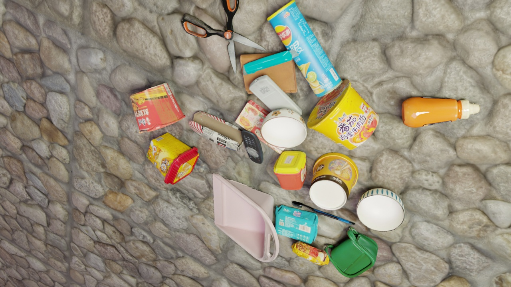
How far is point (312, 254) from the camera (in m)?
1.081
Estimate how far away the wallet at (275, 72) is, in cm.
89.8
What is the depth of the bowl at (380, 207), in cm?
95.0
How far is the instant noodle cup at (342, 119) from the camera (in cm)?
83.7
